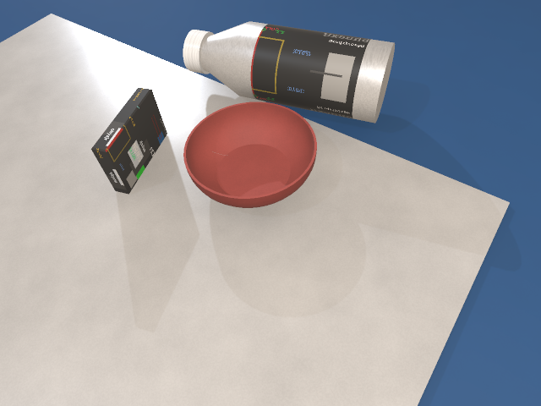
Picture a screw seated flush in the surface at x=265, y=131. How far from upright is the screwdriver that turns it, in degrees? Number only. 41
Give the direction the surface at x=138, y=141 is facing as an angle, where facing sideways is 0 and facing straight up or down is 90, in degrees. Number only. 0
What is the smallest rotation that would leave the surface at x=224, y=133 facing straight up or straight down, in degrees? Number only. 49
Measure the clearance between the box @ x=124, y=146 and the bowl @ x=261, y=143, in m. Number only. 0.03
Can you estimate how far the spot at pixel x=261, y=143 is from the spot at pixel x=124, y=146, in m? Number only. 0.09
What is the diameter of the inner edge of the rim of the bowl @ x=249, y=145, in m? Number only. 0.08
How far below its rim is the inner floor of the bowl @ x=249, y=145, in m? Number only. 0.02
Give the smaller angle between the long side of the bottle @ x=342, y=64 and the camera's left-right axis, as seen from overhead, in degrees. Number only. 21
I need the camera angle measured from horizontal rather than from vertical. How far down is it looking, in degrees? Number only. 53
